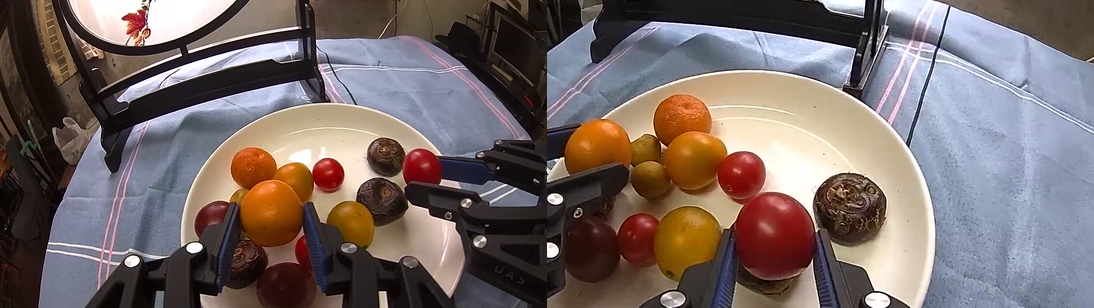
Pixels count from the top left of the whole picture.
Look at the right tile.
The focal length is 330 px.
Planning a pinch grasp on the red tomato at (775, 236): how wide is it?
2.9 cm or so.
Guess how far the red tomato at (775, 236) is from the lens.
Estimated at 10.9 cm.
